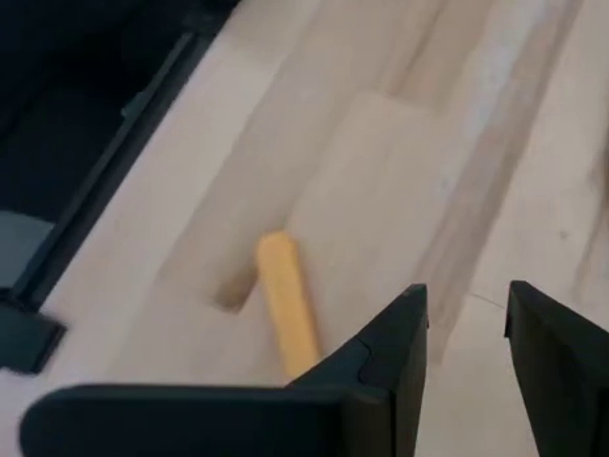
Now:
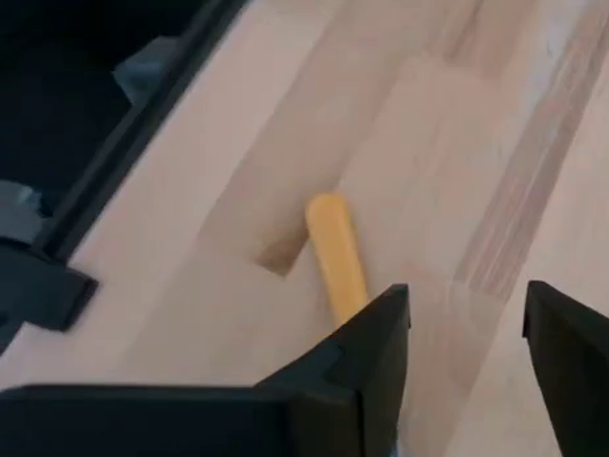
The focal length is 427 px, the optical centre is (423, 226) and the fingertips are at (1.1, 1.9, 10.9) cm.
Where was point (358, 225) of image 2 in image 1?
[305, 261]
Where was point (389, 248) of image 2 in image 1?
[337, 279]
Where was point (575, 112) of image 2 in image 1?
[519, 139]
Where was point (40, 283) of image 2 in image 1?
[12, 330]
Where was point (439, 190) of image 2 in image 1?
[385, 223]
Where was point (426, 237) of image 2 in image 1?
[372, 269]
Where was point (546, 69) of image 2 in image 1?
[491, 97]
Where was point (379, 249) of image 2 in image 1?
[326, 282]
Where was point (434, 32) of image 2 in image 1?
[381, 68]
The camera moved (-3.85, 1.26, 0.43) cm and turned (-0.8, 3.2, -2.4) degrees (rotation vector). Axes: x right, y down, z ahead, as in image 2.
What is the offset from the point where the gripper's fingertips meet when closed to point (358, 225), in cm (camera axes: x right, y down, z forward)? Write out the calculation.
In image 1: (305, 261)
Lens distortion: small
With the camera's turn undone = (305, 261) rotated by (0.8, -3.2, 2.4) degrees = (278, 250)
Parallax in x = 278 - 358 = -80 px
Pixels from centre = 278 - 423 = -145 px
Depth = (focal length * move right - pixels from centre * move ahead) / parallax = (427 * (-3.85) - (-145) * 0.43) / (-80) = (-1643.95 - (-62.35)) / (-80) = -1581.6 / (-80) = 19.8 cm
Right of the camera = (x - centre x) * depth / focal length = (358 - 423) * 19.8 / 427 = -3.0 cm
Down from the camera = (y - centre y) * depth / focal length = (225 - 226) * 19.8 / 427 = 0.0 cm
From the fingertips = (right, down, depth) - fingertips = (-3.0, 0.0, 19.8) - (1.1, 1.9, 10.9) = (-4.1, -1.9, 8.9) cm
Between the fingers? no
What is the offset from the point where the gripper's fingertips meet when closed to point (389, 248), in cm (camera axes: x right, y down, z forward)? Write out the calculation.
In image 1: (337, 279)
Lens distortion: small
With the camera's turn undone = (337, 279) rotated by (0.8, -3.2, 2.4) degrees = (310, 269)
Parallax in x = 310 - 389 = -79 px
Pixels from centre = 310 - 423 = -113 px
Depth = (focal length * move right - pixels from centre * move ahead) / parallax = (427 * (-3.85) - (-113) * 0.43) / (-79) = (-1643.95 - (-48.59)) / (-79) = -1595.36 / (-79) = 20.2 cm
Right of the camera = (x - centre x) * depth / focal length = (389 - 423) * 20.2 / 427 = -1.6 cm
Down from the camera = (y - centre y) * depth / focal length = (248 - 226) * 20.2 / 427 = 1.0 cm
From the fingertips = (right, down, depth) - fingertips = (-1.6, 1.0, 20.2) - (1.1, 1.9, 10.9) = (-2.7, -0.9, 9.3) cm
Between the fingers? no
